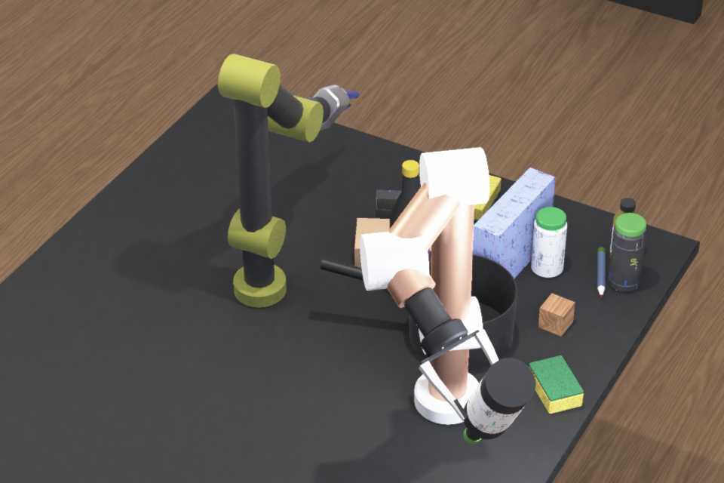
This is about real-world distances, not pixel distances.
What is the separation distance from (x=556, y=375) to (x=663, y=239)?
49.6 cm

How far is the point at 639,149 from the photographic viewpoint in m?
5.253

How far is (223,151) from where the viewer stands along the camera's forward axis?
12.186 feet

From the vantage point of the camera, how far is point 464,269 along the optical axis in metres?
2.900

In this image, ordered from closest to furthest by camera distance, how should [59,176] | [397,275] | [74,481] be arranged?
[397,275]
[74,481]
[59,176]

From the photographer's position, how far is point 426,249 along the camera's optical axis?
108.57 inches

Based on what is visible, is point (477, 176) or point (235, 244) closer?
point (477, 176)

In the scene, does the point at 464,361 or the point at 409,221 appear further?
the point at 464,361

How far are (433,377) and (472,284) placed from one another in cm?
60.8

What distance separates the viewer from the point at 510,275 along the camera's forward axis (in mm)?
3223

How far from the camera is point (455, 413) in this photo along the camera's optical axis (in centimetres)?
306.9

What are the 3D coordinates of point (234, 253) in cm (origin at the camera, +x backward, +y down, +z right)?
(-345.5, 2.3, -25.2)

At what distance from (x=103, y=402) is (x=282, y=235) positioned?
46.0 centimetres

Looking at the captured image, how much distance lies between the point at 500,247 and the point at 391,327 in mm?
256

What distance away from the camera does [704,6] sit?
586.6cm

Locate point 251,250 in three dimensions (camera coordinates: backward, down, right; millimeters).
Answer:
(-3254, 16, -206)

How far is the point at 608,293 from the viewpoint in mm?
3357
